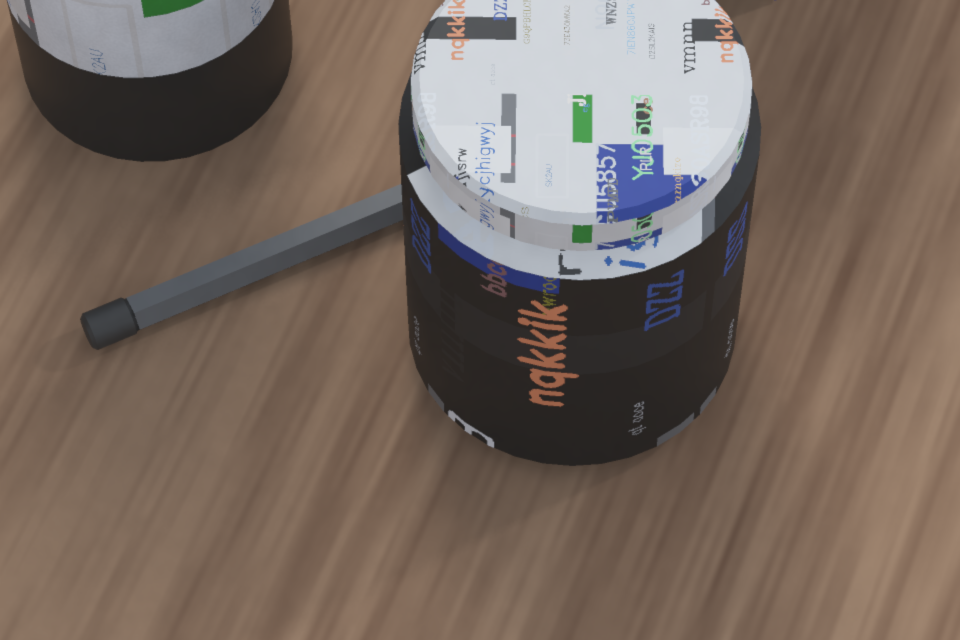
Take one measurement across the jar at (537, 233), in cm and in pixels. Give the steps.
Actual size ≈ 8.3 cm
Edges: (404, 233), (748, 233)
Size in the image = 748 - 404 = 344 px
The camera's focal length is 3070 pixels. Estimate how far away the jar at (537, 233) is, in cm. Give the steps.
Distance from the camera = focal length * actual size / size in the image = 3070 * 8.3 / 344 = 74.1 cm
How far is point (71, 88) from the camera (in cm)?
82.2
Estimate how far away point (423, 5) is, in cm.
87.0
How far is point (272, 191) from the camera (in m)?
0.838
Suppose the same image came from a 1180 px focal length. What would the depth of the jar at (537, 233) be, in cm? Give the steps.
Distance from the camera = focal length * actual size / size in the image = 1180 * 8.3 / 344 = 28.5 cm
